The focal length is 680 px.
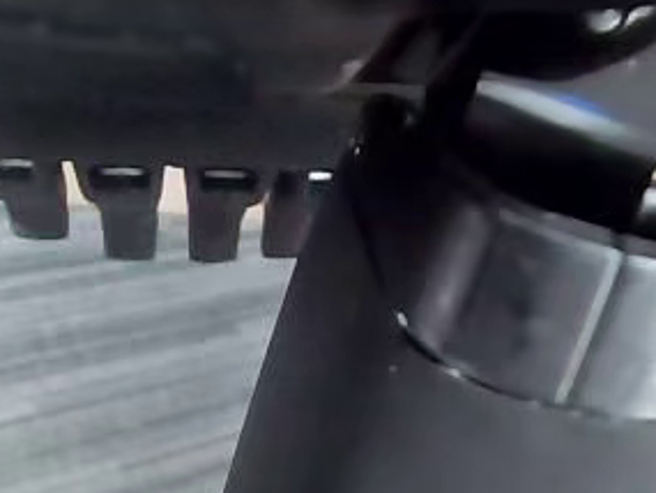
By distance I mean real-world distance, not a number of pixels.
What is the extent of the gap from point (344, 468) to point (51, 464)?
1.860ft

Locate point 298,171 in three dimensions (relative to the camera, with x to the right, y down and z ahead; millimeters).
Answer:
(-5, -10, 102)

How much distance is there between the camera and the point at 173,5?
0.050 meters

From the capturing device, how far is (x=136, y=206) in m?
0.126

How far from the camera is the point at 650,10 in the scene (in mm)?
57

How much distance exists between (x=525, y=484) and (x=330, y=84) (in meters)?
0.037

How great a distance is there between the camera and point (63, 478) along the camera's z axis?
1.762ft

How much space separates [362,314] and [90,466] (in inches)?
22.61

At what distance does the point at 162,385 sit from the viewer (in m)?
0.613

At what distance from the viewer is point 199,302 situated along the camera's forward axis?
66.5 centimetres

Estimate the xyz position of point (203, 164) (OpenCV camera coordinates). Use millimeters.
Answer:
(-18, -11, 98)

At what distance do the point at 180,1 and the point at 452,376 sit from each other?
3.2 cm

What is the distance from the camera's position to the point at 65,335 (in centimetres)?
58.8

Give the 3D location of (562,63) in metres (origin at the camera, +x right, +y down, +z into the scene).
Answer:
(0.017, -0.013, 0.057)

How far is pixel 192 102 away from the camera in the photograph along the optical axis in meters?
0.069

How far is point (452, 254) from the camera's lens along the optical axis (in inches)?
1.87

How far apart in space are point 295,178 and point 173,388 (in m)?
0.545
